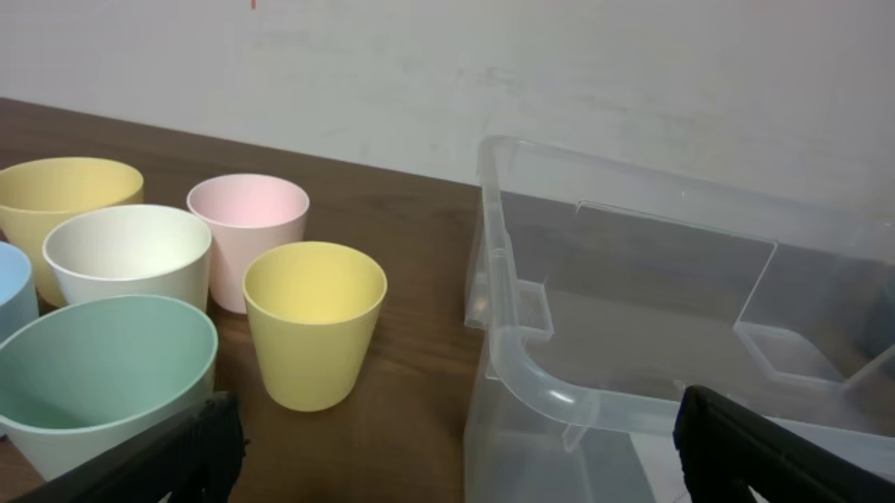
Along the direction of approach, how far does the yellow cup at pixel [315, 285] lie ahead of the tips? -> Still 18.3 centimetres.
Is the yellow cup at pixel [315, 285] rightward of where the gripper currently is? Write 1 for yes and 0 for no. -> 0
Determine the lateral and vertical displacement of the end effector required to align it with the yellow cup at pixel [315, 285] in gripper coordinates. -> It's 8.7 centimetres left and 7.6 centimetres down.
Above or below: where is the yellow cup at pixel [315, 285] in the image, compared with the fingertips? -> The yellow cup at pixel [315, 285] appears above the fingertips in the image.
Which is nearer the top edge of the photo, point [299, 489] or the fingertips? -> The fingertips are nearer the top of the photo than point [299, 489].
